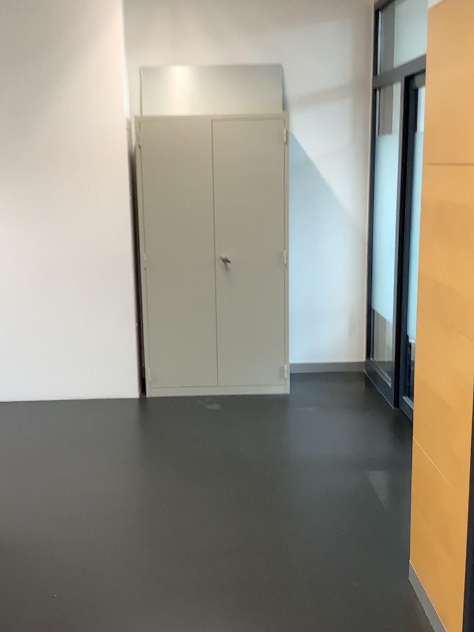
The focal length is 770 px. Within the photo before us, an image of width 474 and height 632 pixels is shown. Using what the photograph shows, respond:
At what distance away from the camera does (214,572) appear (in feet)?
9.94

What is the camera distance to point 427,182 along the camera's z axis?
262cm

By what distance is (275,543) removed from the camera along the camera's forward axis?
3259 millimetres

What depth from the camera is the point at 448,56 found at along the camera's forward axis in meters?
2.38

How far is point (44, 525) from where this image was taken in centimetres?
341

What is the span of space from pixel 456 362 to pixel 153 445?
2.34 m

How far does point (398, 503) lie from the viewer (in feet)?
11.8

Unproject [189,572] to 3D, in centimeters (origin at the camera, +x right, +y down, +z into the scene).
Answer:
(-19, 101, 303)

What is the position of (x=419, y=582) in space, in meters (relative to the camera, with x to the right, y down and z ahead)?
(0.64, 0.93, 2.72)

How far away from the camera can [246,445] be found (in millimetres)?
4388

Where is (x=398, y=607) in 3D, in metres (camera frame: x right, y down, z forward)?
(0.58, 1.04, 2.77)

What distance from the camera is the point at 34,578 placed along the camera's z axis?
2968 mm

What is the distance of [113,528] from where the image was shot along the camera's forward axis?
11.1 feet
